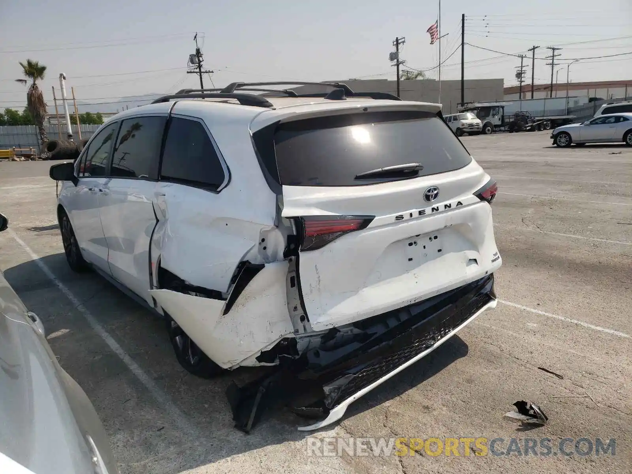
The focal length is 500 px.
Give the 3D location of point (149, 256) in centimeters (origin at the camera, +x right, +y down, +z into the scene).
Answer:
(-121, 14, 366)

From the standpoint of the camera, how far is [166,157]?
366 centimetres

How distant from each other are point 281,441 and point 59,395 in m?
1.53

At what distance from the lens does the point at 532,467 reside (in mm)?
2664

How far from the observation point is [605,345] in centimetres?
393

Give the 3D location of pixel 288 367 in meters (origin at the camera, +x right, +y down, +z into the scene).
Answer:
(-0.16, 0.76, 2.93)

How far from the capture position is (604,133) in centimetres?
2219

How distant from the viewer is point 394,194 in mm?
2926

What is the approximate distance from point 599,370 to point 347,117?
2.51 meters

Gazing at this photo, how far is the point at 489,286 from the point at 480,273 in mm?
373

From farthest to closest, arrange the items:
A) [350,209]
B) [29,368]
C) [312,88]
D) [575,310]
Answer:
[312,88] → [575,310] → [350,209] → [29,368]

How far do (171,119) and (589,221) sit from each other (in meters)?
6.86

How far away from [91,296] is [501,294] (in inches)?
173

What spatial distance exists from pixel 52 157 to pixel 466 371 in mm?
33172

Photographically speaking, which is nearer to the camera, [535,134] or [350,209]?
[350,209]

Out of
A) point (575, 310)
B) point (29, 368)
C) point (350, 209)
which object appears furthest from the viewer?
point (575, 310)

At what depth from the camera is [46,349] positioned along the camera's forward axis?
2.06 m

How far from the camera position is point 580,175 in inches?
511

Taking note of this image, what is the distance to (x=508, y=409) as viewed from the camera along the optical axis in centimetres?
315

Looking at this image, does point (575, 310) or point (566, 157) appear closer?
point (575, 310)

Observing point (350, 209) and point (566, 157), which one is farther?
point (566, 157)

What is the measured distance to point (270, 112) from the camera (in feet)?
9.78

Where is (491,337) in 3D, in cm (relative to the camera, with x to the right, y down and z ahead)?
(144, 83, 414)
